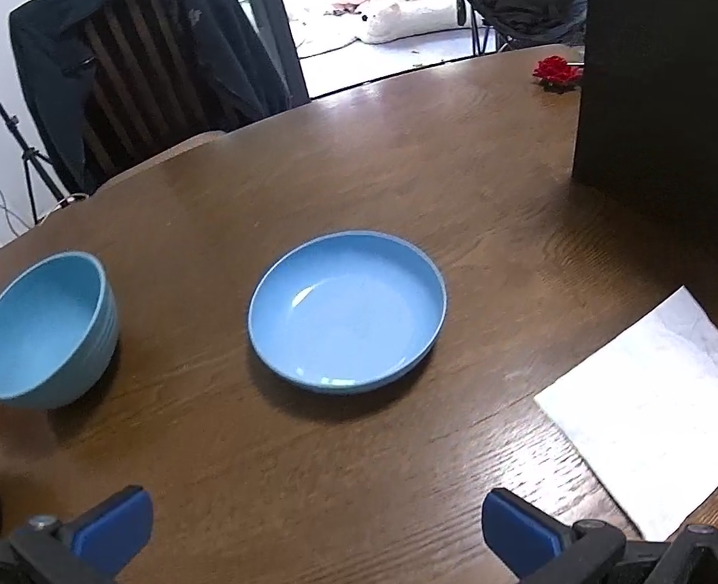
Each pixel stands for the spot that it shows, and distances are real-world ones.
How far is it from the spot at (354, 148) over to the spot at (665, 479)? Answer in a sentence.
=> The spot at (665, 479) lies at a distance from the spot at (354, 148) of about 43.1 cm.
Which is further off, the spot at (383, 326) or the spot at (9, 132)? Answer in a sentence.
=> Between the spot at (383, 326) and the spot at (9, 132), the more distant from the lens is the spot at (9, 132).
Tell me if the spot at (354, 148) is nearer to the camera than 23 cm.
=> No
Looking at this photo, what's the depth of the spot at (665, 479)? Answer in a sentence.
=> In this image, the depth of the spot at (665, 479) is roughly 26.9 cm.
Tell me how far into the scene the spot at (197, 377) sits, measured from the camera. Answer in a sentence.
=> The distance between the lens and the spot at (197, 377) is 37.3 cm.
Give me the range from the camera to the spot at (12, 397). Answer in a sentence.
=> The estimated depth of the spot at (12, 397) from the camera is 30.6 cm.
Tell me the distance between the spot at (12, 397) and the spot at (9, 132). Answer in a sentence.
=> The distance separating the spot at (12, 397) and the spot at (9, 132) is roughly 144.6 cm.
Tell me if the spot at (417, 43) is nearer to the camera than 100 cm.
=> No
